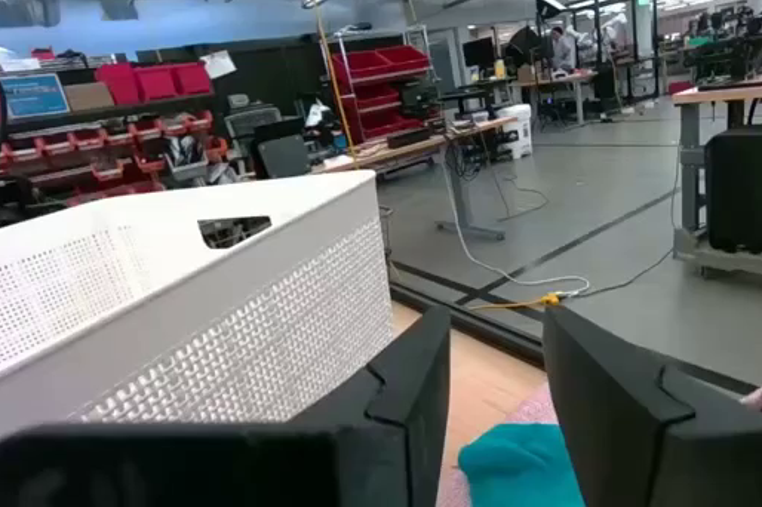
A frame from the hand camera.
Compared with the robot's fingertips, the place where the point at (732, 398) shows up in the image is lower.
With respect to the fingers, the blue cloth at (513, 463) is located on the right.
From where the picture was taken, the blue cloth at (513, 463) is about 0.275 m away.
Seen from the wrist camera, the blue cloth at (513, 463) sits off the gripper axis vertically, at 0.160 m down.
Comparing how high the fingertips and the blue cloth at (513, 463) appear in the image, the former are higher.
